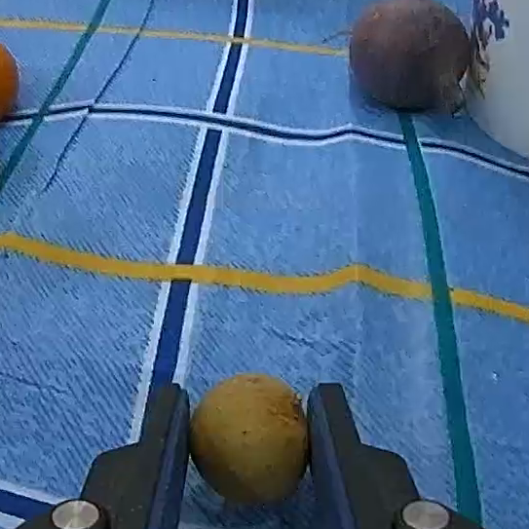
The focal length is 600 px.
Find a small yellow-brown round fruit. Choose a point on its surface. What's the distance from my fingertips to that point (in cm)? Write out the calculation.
Where the fingertips would meet: pixel (247, 412), depth ≈ 12.9 cm
Small yellow-brown round fruit: pixel (248, 444), depth ≈ 10.9 cm
Ahead = object depth − fingertip depth = 10.9 − 12.9 = -2.0 cm
Right of the fingertips ≈ 0.0 cm
Down from the fingertips ≈ 0.1 cm
Straight-line distance = √(ahead² + right² + down²) = √((-2.0)² + 0.0² + 0.1²) = 2.0 cm
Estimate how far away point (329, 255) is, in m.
0.18
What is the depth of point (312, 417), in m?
0.11
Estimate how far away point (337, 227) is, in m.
0.18
